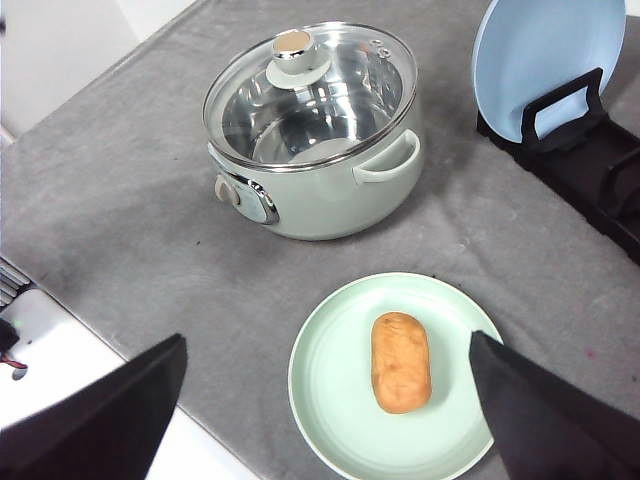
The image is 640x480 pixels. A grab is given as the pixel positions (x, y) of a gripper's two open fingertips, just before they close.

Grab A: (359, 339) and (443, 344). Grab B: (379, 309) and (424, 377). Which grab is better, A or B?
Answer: A

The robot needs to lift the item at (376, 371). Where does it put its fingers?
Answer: [[362, 365], [442, 365]]

